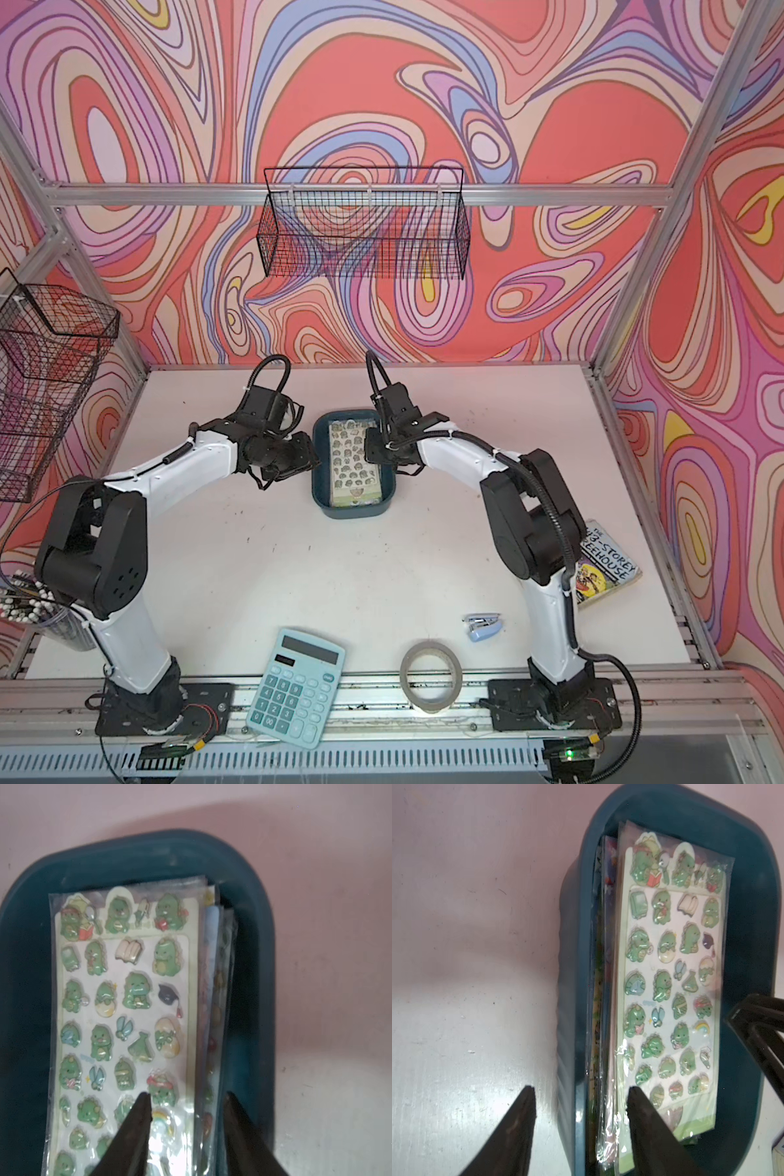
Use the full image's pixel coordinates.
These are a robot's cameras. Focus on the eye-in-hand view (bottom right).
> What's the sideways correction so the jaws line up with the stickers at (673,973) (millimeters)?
Right by 67 mm.
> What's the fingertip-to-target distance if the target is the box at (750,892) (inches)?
7.5 in.
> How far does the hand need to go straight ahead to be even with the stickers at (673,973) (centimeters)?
8.0 cm.
